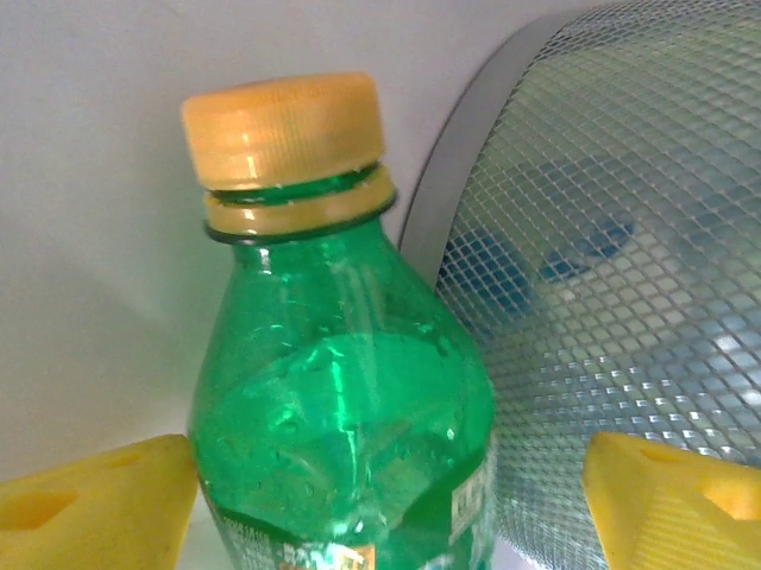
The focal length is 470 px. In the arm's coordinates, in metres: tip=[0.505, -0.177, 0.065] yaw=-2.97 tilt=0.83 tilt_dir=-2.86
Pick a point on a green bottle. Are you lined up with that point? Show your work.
Green bottle: pixel (345, 428)
Spot straight below the gripper: (389, 458)
Error right in the image ≈ -0.017 m
Error up in the image ≈ 0.021 m
Image right, in the arm's axes = (cos(yaw), sin(yaw)) = (cos(-2.97), sin(-2.97)) = (-0.985, -0.171)
Image up, in the arm's axes = (-sin(yaw), cos(yaw)) = (0.171, -0.985)
Move = error right × image right + error up × image up = -0.017 × (-0.985, -0.171) + 0.021 × (0.171, -0.985) = (0.020, -0.018) m
Target = tip + move = (0.505, -0.177) + (0.020, -0.018) = (0.525, -0.195) m
Length of the move = √(0.020² + (-0.018)²) = 0.027 m
Lined up (within 0.02 m)? 0.027 ≥ 0.02, so no
